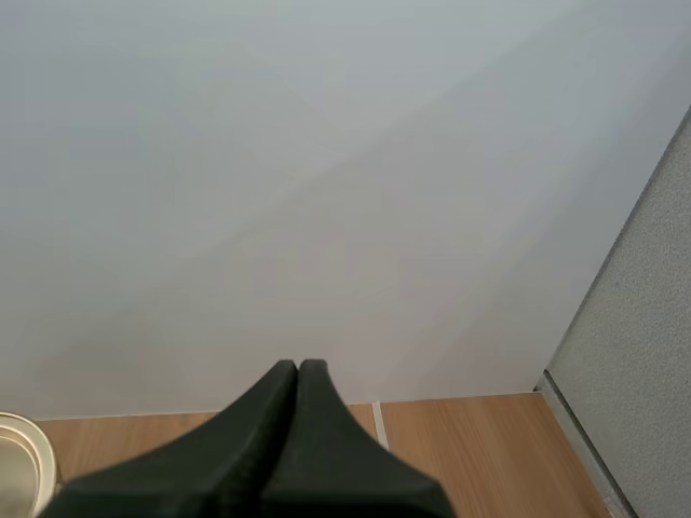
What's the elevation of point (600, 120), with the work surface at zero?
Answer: approximately 42.7 cm
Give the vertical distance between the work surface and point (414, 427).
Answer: approximately 0.0 cm
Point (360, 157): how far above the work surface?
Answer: approximately 38.6 cm
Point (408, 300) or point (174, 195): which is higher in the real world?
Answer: point (174, 195)
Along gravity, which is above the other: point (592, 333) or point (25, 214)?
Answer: point (25, 214)
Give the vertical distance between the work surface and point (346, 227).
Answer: approximately 31.0 cm
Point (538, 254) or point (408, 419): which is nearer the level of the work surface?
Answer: point (408, 419)
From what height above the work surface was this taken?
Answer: approximately 54.0 cm
